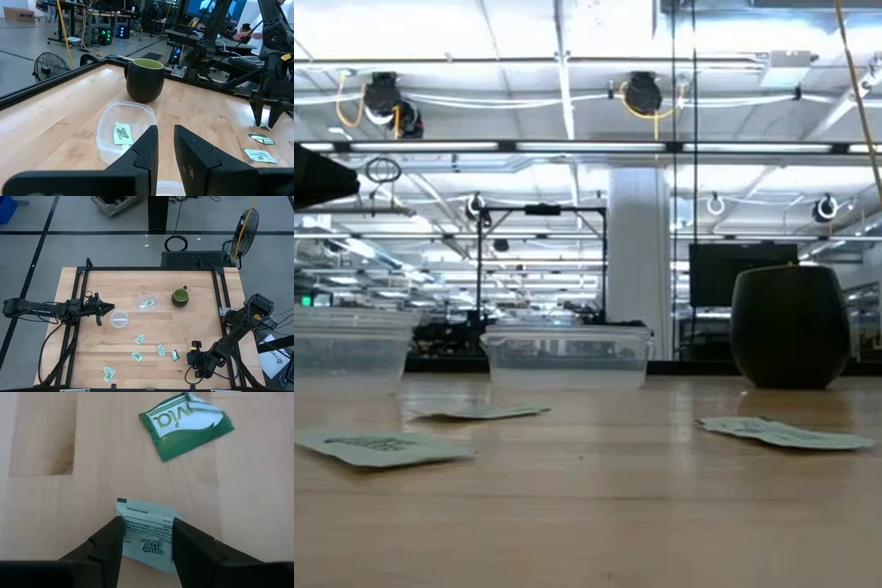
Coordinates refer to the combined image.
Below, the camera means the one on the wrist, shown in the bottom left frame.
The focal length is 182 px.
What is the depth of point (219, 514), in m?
0.096
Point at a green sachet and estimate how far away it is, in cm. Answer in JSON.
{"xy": [185, 422], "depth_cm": 10.2}
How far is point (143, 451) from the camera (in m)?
0.099
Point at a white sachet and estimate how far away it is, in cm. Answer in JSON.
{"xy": [146, 528], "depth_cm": 9.2}
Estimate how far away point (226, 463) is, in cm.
9.9
